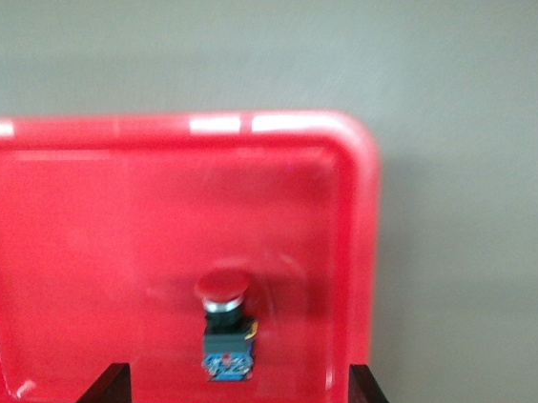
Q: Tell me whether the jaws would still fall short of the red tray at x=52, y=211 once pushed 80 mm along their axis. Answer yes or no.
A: Yes
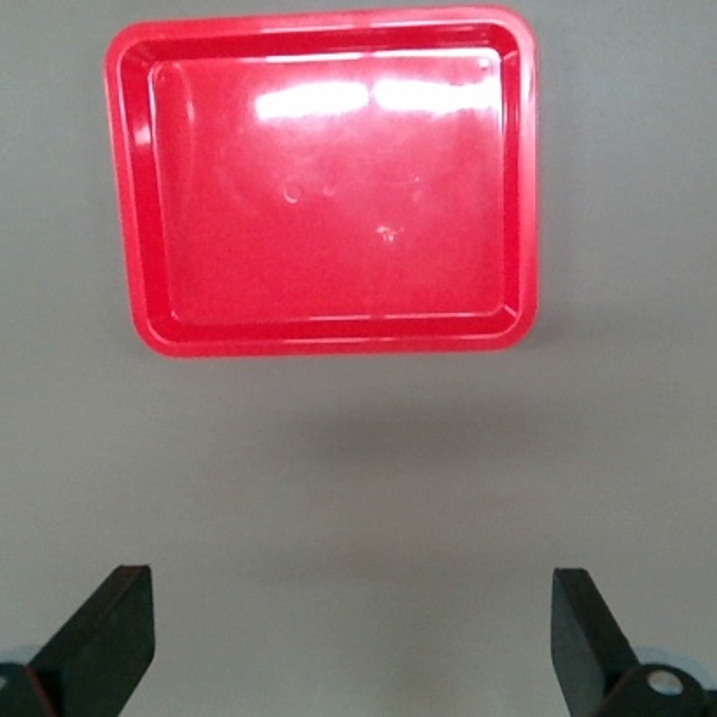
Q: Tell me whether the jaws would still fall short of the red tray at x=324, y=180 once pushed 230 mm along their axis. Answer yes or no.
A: Yes
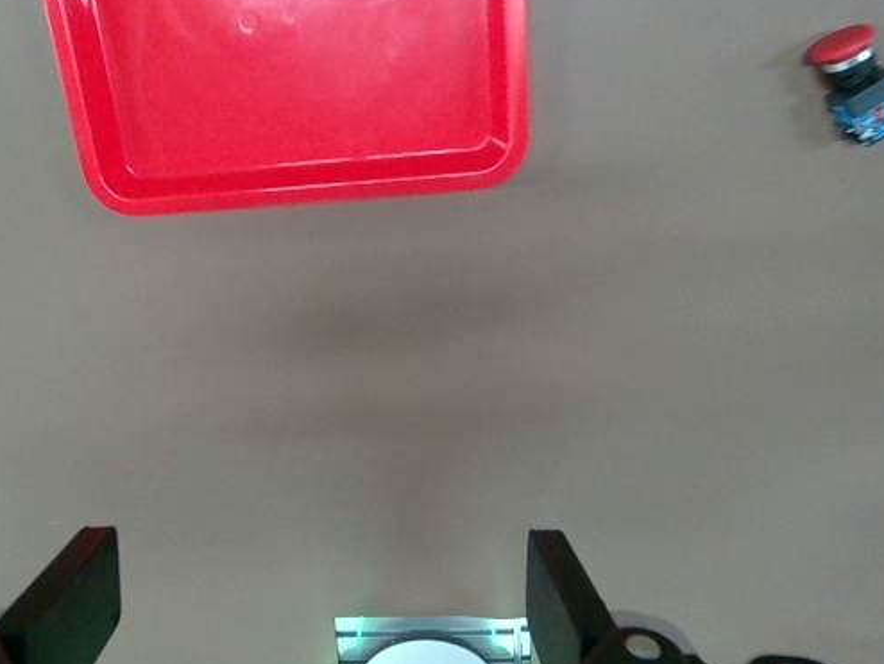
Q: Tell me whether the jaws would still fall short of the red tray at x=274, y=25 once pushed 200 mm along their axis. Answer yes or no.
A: Yes
